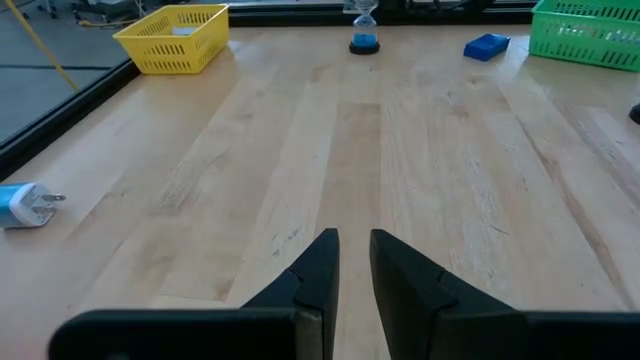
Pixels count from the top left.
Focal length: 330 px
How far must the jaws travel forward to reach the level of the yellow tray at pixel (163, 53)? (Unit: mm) Roughly 365 millimetres.
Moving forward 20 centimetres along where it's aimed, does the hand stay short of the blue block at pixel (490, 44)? Yep.
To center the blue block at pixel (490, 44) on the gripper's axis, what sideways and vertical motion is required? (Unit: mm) 219 millimetres to the right, 84 millimetres up.
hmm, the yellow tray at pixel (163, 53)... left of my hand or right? Left.
